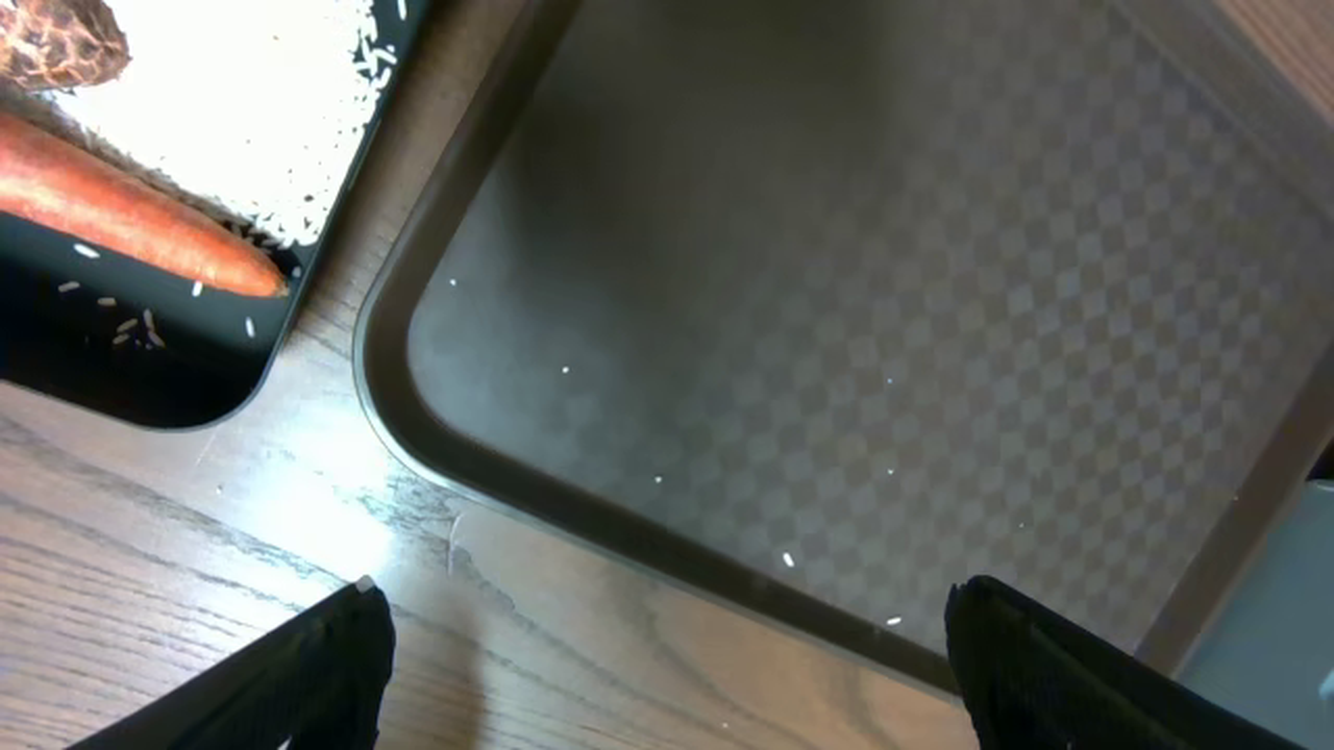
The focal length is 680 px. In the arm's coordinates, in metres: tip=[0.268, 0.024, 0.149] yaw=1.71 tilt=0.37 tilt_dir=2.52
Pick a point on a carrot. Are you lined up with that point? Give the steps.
Carrot: at (67, 190)
Where the gripper would land: (555, 389)
Gap right in the picture ~ -0.131 m
Gap up in the picture ~ 0.065 m
Picture right, in the arm's axes = (cos(yaw), sin(yaw)) = (cos(1.71), sin(1.71)) = (-0.139, 0.990)
Picture up, in the arm's axes = (-sin(yaw), cos(yaw)) = (-0.990, -0.139)
Move = gap right * picture right + gap up * picture up = -0.131 * (-0.139, 0.990) + 0.065 * (-0.990, -0.139) = (-0.046, -0.139) m
Goal = tip + move = (0.268, 0.024) + (-0.046, -0.139) = (0.222, -0.115) m
Length of the move = sqrt((-0.046)**2 + (-0.139)**2) = 0.146 m
Lined up (within 0.02 m)? 0.146 >= 0.02, so no
